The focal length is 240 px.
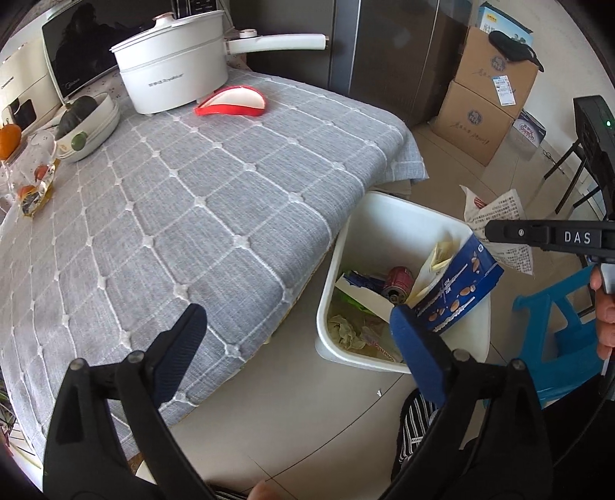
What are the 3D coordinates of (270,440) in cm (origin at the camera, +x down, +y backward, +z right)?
(39.2, -34.4, -5.4)

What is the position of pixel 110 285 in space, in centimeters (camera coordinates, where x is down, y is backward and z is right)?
(4.3, -17.9, -18.6)

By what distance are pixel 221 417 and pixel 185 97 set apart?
2.024 feet

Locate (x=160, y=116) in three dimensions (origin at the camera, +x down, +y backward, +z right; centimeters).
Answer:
(-24.1, -35.0, -26.2)

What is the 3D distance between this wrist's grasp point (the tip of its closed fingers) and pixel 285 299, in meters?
0.081

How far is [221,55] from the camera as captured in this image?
331mm

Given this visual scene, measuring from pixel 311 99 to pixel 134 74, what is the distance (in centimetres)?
32.6

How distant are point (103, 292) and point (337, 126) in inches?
14.12

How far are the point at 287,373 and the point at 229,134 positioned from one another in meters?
0.434

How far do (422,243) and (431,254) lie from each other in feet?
0.240

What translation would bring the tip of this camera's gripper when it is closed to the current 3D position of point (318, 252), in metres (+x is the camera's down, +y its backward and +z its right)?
(-0.026, -0.094, 0.020)

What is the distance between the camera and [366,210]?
0.332 meters

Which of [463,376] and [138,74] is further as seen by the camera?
[138,74]

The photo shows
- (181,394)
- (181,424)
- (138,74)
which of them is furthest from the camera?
(181,424)

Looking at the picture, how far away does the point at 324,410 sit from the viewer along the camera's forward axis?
0.380m

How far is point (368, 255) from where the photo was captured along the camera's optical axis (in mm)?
406

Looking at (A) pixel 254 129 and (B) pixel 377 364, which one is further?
(A) pixel 254 129

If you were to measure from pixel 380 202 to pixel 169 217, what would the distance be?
0.270 metres

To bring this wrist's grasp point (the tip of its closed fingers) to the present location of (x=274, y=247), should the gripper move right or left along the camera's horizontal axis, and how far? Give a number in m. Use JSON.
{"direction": "left", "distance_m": 0.020}

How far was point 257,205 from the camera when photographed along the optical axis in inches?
9.20

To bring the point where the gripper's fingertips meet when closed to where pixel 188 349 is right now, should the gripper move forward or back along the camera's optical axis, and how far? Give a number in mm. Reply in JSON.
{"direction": "back", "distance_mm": 45}

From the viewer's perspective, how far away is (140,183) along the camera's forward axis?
0.256 meters

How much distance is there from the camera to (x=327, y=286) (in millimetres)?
241

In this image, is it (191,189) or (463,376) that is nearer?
(463,376)

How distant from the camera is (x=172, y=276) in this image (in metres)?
0.189

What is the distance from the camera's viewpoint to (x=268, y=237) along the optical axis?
0.213 meters

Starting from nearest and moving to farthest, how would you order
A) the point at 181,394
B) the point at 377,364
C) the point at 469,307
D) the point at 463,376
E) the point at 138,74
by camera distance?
the point at 463,376
the point at 181,394
the point at 377,364
the point at 469,307
the point at 138,74
